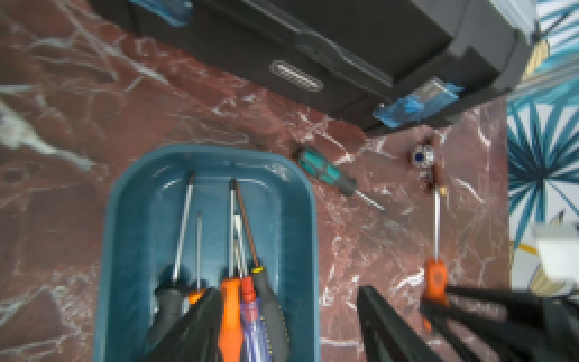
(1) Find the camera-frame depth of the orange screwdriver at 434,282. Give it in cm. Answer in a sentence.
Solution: It's about 19.7 cm away.
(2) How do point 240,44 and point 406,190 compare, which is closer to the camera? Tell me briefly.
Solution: Should be point 240,44.
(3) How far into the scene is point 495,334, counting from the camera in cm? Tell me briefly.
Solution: Estimated at 16.0 cm.
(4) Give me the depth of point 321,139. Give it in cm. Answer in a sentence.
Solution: I'd estimate 29.6 cm.
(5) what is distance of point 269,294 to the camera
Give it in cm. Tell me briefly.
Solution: 22.3 cm from the camera.
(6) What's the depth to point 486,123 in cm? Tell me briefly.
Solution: 52.8 cm, roughly.
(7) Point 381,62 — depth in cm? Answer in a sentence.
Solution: That's 18.3 cm.
